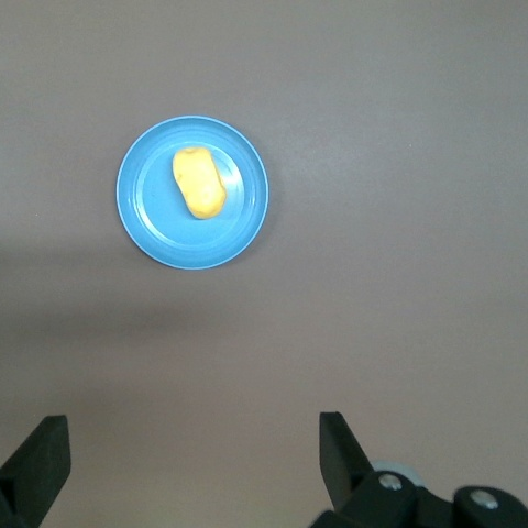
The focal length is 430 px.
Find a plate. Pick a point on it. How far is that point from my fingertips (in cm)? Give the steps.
Where the fingertips would meet: at (194, 420), depth ~ 16.4 cm
Plate: at (182, 241), depth ~ 57.4 cm
Ahead = object depth - fingertip depth = 57.4 - 16.4 = 41.0 cm
Right of the fingertips ~ -4.4 cm
Down from the fingertips ~ -9.2 cm
Total distance = sqrt(ahead**2 + right**2 + down**2) = sqrt(41.0**2 + (-4.4)**2 + (-9.2)**2) = 42.2 cm
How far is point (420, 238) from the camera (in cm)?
57.6
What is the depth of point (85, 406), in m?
0.618
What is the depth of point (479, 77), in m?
0.544
